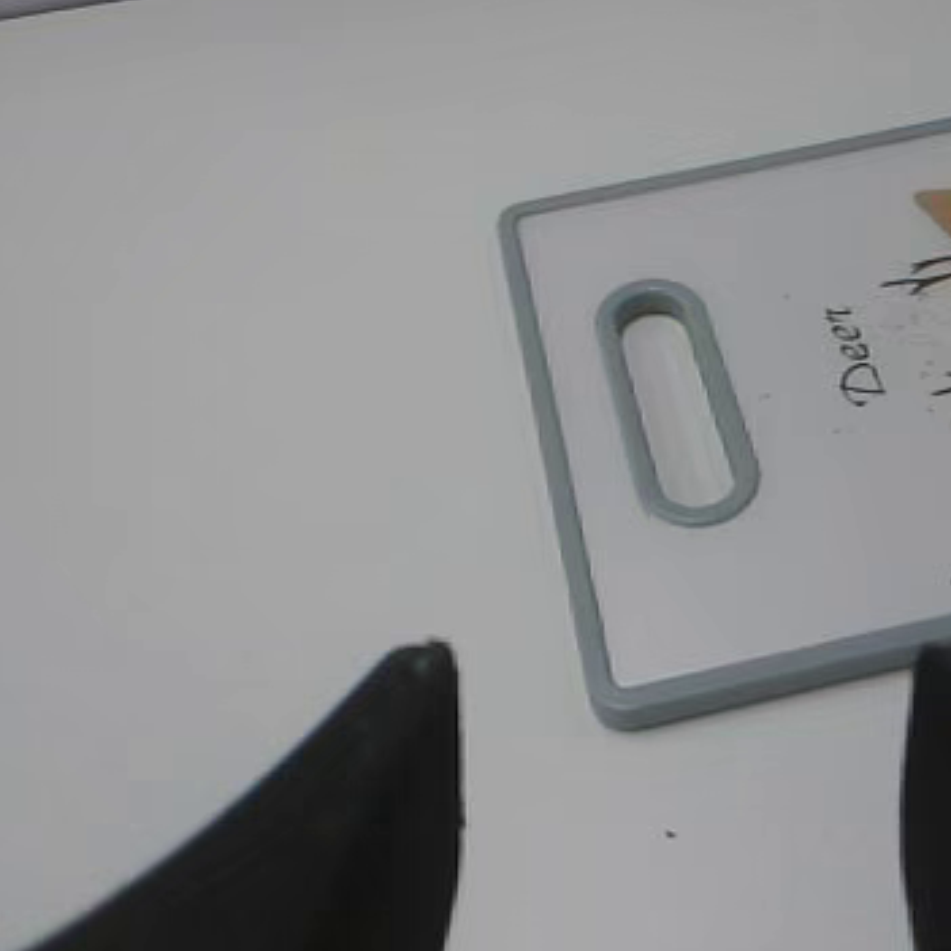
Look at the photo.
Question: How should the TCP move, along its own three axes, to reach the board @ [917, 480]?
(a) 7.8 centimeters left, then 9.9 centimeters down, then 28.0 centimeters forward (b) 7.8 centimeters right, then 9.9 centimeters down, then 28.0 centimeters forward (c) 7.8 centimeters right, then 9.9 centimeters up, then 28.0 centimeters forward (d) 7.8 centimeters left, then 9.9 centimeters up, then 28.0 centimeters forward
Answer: b

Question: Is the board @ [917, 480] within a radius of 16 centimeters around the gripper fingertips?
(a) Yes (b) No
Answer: b

